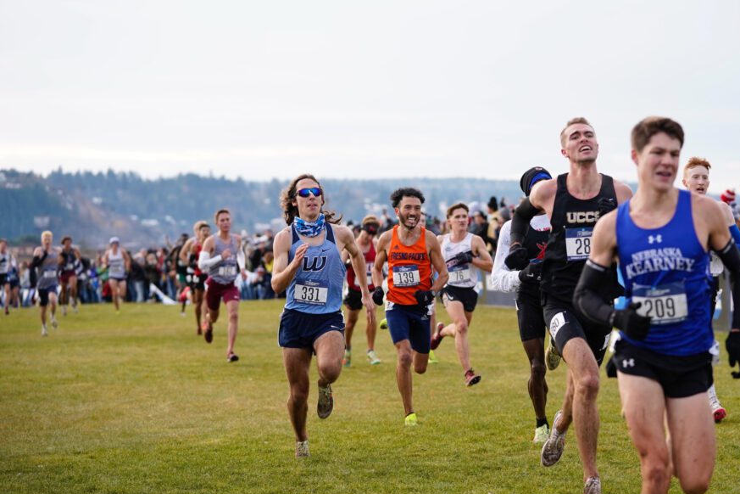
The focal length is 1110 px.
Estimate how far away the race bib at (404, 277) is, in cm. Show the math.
Edges: (392, 276), (419, 276)
Physical size ≈ 28.4 cm
Size in the image = 419 - 392 = 27 px
Distance = focal length · physical size / size in the image = 1110 · 28.4 / 27 = 1167.6 cm
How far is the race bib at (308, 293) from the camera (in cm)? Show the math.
Edges: (294, 292), (327, 295)
Physical size ≈ 28.7 cm
Size in the image = √((327 - 294)² + (295 - 292)²) = 33 px
Distance = focal length · physical size / size in the image = 1110 · 28.7 / 33 = 965.4 cm
